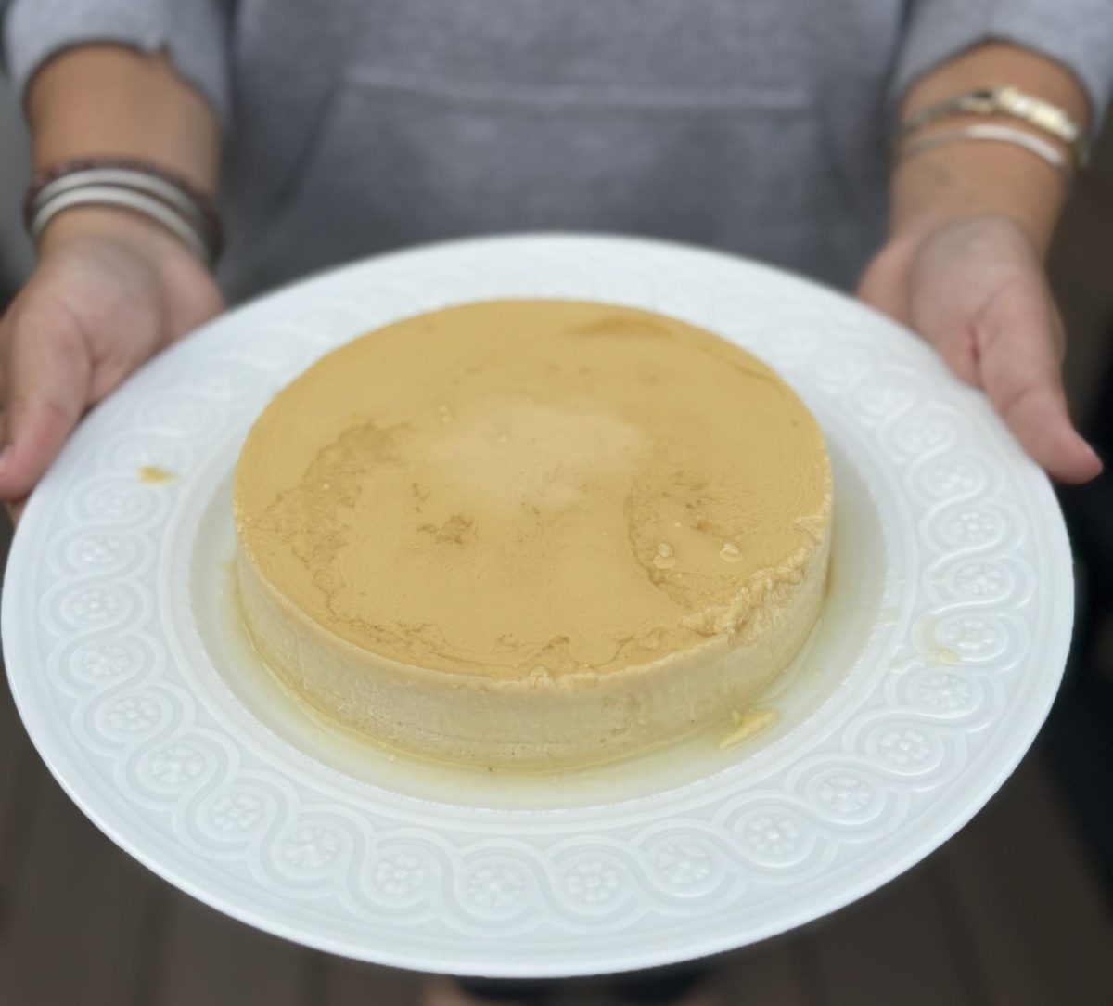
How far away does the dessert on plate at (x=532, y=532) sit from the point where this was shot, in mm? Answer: 493
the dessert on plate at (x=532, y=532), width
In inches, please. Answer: 6.8
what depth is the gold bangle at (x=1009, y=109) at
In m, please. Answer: 0.621
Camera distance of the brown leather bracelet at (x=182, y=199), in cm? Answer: 61.5
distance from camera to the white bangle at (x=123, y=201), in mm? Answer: 605
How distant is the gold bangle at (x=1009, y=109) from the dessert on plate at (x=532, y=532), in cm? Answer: 26.5
